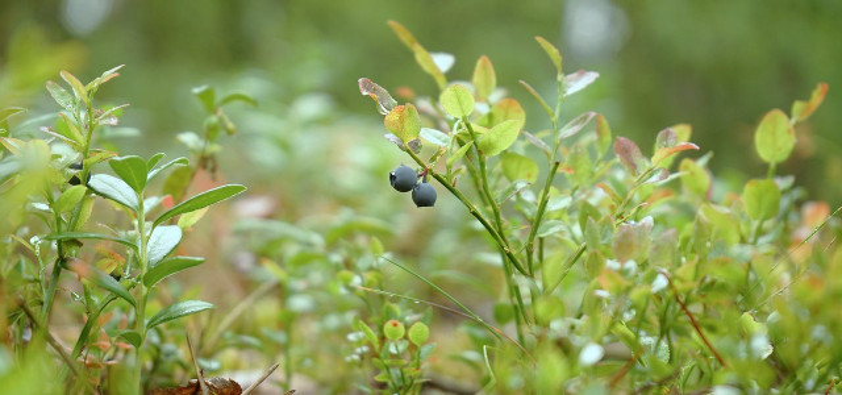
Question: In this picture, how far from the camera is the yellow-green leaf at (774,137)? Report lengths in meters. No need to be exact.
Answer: 0.33 meters

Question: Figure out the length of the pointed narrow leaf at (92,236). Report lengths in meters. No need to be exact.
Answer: 0.02 meters

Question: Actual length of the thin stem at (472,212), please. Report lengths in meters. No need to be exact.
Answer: 0.05 meters

